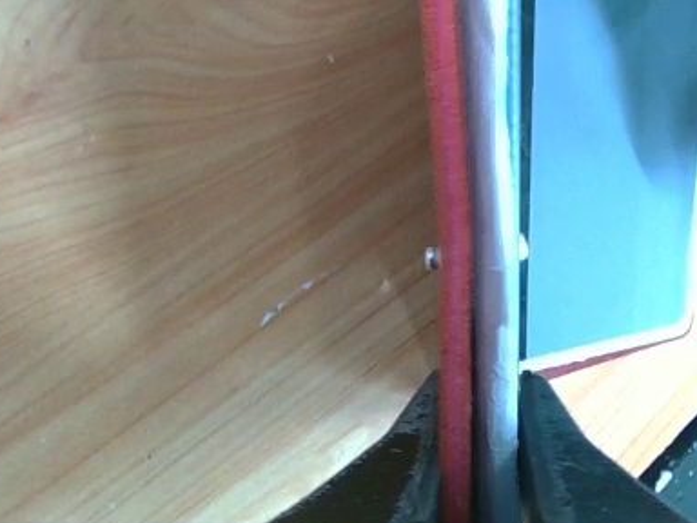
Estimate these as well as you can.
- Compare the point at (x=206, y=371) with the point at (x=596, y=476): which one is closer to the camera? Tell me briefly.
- Pretty sure it's the point at (x=596, y=476).
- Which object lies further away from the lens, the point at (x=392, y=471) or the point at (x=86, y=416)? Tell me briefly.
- The point at (x=86, y=416) sits farther back.
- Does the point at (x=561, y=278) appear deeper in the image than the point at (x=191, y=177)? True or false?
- True.
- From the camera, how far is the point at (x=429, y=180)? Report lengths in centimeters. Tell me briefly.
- The depth is 16.4cm.
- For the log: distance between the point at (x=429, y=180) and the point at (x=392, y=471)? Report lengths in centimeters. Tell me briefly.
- The distance is about 8.3cm.
